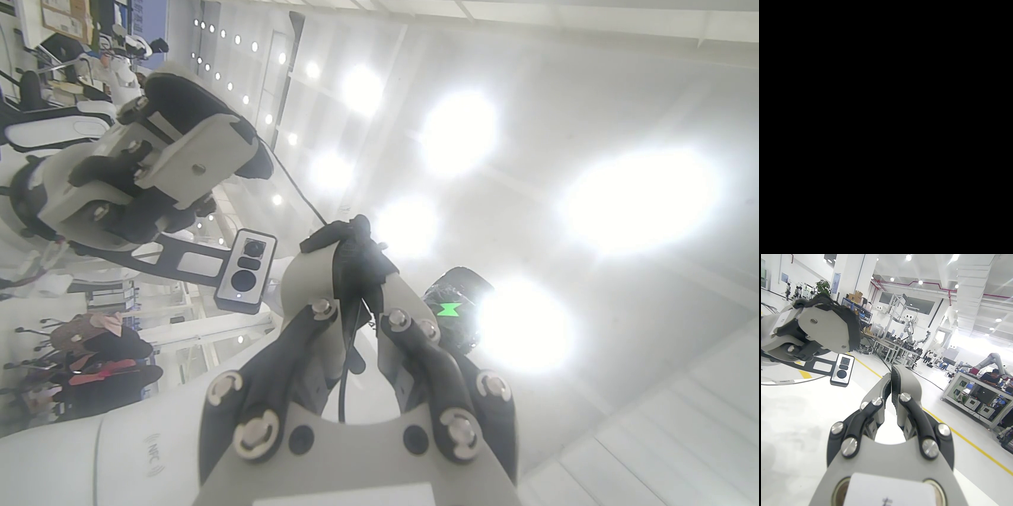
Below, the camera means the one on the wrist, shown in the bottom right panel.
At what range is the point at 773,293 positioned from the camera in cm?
503.9

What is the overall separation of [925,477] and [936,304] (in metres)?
7.63

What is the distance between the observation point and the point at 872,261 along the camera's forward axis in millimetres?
3884

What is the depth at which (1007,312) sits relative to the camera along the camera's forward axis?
4097 millimetres

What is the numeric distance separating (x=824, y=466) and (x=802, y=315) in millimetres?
329

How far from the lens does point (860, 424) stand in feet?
0.23

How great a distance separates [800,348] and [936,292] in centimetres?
736.6

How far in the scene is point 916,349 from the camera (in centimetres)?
437.5

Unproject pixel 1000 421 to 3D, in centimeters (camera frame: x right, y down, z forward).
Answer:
(258.2, 91.6, 239.4)

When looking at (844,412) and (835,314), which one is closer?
(835,314)

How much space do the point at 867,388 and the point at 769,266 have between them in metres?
7.67

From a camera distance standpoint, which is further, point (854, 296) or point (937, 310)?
point (937, 310)

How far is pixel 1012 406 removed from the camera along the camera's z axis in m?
2.24

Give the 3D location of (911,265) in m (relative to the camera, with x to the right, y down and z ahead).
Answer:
(1.157, -5.397, 4.550)

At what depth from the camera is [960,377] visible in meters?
2.80

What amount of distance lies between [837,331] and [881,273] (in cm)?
794.9

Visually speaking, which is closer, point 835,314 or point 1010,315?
point 835,314

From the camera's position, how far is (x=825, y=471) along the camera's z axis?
270 millimetres

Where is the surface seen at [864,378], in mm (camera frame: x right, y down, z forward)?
(-485, -36, 2328)

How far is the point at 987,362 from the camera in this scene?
272.3 cm

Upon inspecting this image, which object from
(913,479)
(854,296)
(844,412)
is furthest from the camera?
(854,296)

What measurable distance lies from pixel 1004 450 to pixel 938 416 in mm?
1374

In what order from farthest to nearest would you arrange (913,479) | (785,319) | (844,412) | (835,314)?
(844,412)
(785,319)
(835,314)
(913,479)
